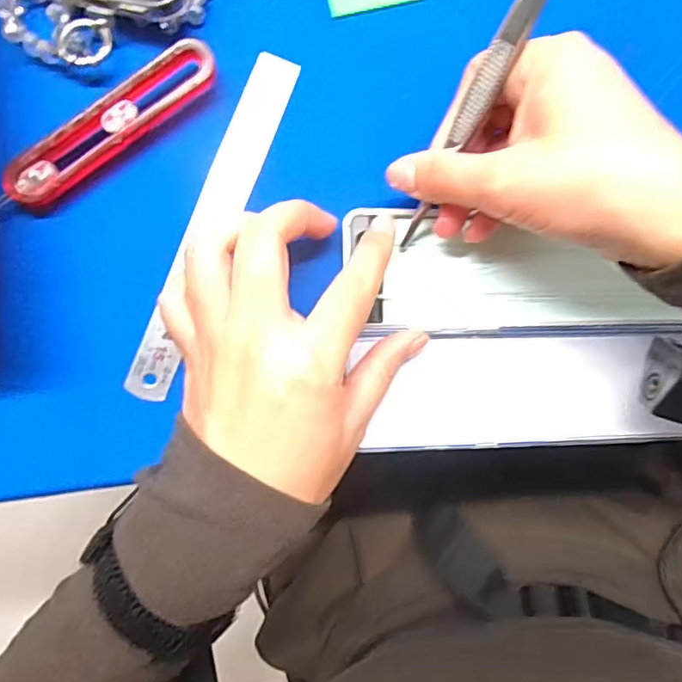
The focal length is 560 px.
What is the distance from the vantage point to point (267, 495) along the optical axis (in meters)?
0.21

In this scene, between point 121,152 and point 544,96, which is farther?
point 121,152

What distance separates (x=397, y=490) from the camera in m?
0.43

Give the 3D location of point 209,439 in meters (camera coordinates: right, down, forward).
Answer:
(-0.049, 0.037, 0.213)

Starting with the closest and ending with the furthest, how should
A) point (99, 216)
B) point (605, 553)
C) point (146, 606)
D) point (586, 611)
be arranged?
point (146, 606)
point (99, 216)
point (586, 611)
point (605, 553)

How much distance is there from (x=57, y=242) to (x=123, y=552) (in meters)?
0.15

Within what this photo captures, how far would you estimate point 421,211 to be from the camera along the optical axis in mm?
250

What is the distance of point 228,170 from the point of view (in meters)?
0.26

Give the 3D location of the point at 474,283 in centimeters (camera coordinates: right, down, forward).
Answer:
(6.6, -2.8, 27.1)

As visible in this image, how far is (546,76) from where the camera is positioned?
196mm

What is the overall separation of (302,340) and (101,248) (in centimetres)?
14.0

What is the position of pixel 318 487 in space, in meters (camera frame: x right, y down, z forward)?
(-0.009, 0.057, 0.218)

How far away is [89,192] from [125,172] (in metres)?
0.02

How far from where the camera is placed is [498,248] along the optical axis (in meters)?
0.27

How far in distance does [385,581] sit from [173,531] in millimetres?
237

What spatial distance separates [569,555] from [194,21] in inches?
15.91

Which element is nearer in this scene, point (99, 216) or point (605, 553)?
point (99, 216)

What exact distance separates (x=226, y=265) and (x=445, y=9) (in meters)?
0.17

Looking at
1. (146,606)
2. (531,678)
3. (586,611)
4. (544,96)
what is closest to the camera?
(544,96)

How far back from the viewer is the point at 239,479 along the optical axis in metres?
0.21

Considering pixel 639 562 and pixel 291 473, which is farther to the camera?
pixel 639 562

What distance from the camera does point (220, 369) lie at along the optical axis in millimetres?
214

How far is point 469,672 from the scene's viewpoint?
0.25 metres
